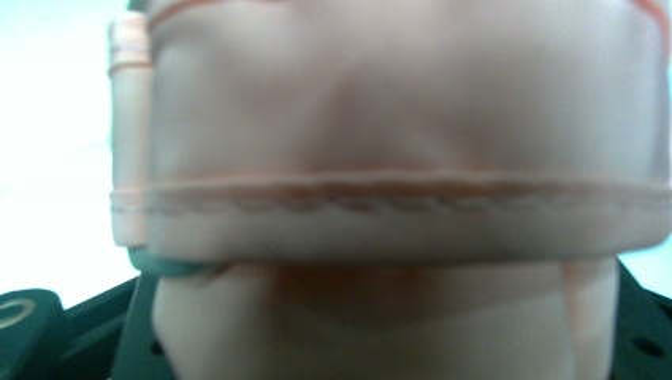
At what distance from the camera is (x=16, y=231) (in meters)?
0.267

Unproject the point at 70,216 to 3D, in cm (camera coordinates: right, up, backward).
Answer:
(-21.3, -2.1, -27.3)

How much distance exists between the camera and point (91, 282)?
0.256 metres

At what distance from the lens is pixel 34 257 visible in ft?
0.857

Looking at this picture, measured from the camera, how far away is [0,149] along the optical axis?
0.287 m

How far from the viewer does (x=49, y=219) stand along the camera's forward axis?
27.1 cm

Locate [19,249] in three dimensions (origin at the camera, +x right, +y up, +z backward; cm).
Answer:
(-24.3, -4.5, -26.3)

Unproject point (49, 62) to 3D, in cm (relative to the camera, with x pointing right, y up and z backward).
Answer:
(-26.6, 11.9, -31.7)

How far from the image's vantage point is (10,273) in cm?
25.7

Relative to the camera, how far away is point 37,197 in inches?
10.88

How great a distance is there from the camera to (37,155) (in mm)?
287

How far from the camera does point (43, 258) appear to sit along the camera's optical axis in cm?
26.1
